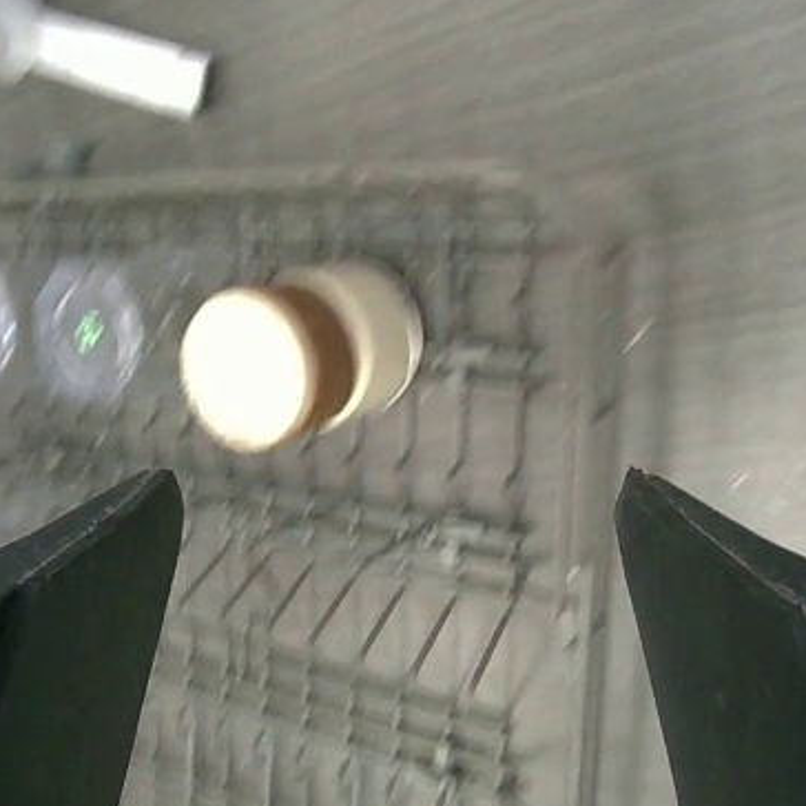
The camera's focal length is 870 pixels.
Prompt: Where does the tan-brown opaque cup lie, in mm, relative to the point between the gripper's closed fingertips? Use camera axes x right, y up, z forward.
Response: (-44, 30, 197)

